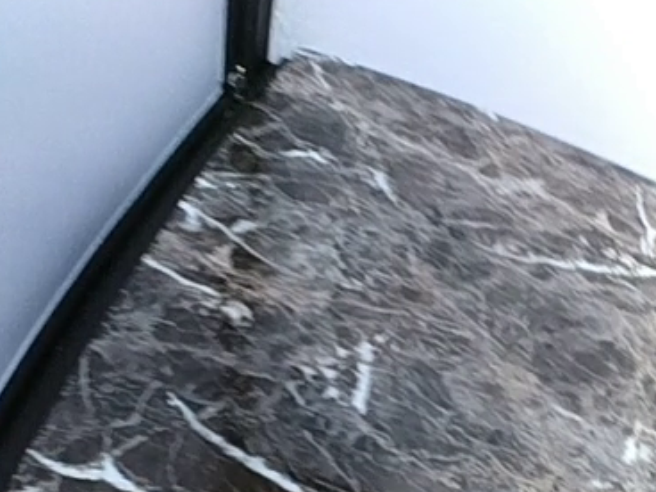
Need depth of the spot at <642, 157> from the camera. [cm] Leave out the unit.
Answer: 42.6
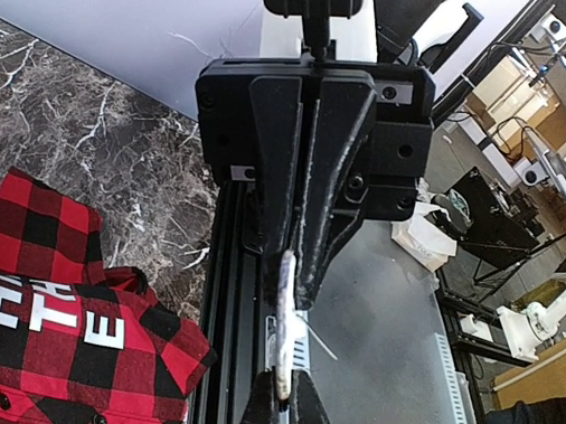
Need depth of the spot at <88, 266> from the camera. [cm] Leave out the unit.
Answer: 37.1
